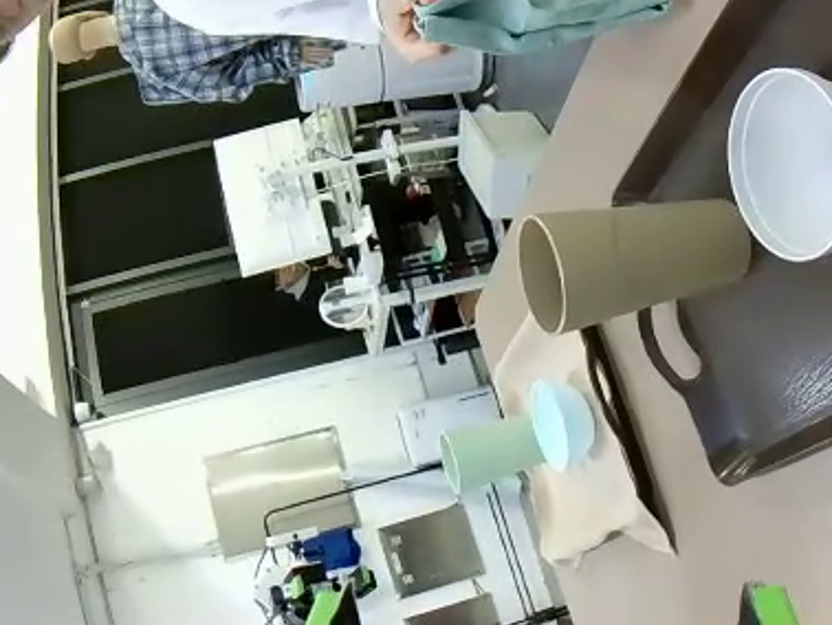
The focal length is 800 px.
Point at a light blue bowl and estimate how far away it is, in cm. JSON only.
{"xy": [564, 428], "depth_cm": 91.7}
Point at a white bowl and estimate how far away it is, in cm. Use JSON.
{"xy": [804, 144], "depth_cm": 49.1}
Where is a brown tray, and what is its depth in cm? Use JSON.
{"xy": [819, 351], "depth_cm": 53.8}
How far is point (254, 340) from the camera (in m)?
4.475
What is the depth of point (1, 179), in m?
3.918
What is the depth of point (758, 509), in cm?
67.0
